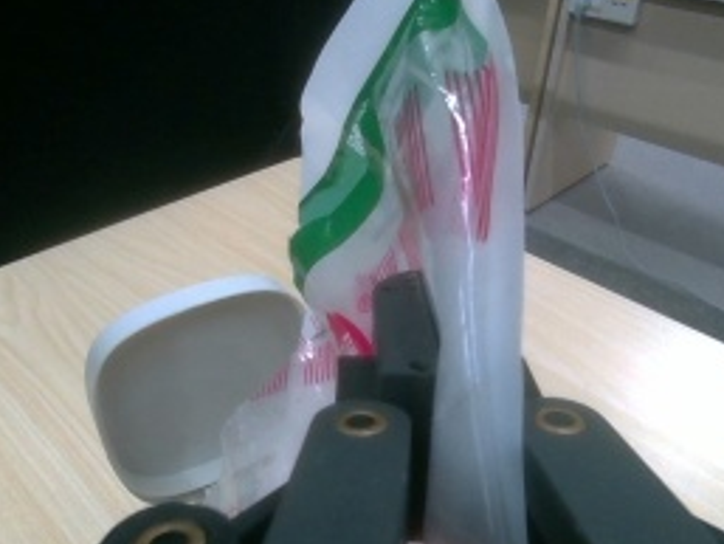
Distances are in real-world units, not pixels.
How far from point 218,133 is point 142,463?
2.289ft

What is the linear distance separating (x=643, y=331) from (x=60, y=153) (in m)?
0.62

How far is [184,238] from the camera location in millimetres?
544

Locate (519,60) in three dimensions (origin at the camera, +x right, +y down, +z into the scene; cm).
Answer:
(41.9, -56.1, 162.8)

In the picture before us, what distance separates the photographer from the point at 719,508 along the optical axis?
0.33 m

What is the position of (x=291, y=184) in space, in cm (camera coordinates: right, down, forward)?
(-7.2, -8.9, 62.8)

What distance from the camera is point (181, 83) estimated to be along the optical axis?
2.500 feet

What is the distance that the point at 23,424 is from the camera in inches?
14.59

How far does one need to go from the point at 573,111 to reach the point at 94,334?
1.47 meters

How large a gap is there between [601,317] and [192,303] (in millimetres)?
371

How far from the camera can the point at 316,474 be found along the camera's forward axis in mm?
63

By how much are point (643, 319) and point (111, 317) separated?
1.319ft

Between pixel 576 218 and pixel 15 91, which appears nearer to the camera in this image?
pixel 15 91

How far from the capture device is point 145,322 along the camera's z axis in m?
0.18

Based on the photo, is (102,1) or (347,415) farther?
(102,1)

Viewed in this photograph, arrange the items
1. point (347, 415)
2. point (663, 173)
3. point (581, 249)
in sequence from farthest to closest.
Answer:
point (663, 173) > point (581, 249) > point (347, 415)

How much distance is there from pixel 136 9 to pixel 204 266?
351 millimetres

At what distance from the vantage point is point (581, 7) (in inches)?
57.08

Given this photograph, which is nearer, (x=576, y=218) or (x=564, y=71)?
(x=564, y=71)

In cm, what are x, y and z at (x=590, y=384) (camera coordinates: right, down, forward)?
(15.3, 7.6, 40.8)

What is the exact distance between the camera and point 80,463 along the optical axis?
0.35 metres

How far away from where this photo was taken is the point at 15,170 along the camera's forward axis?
0.66 m

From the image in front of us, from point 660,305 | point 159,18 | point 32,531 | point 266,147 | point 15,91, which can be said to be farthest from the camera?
point 660,305
